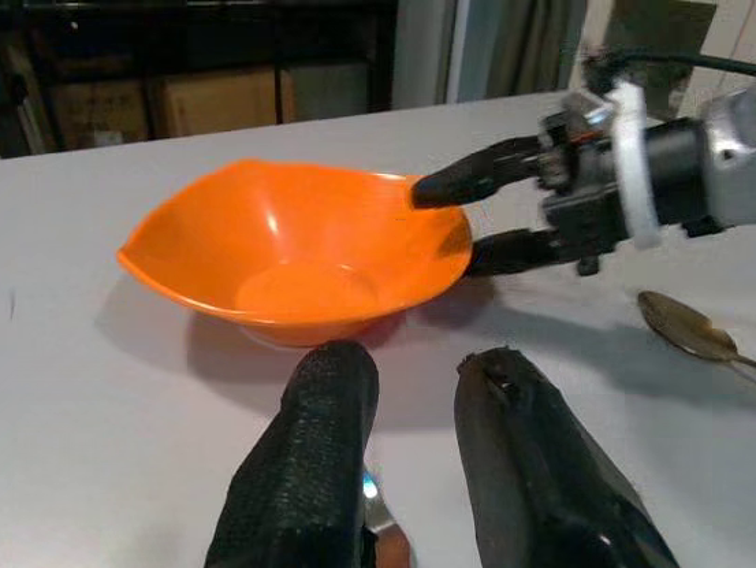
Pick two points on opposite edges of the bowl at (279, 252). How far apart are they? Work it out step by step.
Physical size: about 17.2 cm
Edge pixels: (132, 234), (459, 275)
Size in the image = sqrt((459 - 132)^2 + (275 - 234)^2) = 330 px
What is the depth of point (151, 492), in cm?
22.8
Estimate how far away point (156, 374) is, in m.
0.283
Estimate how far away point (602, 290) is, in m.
0.369
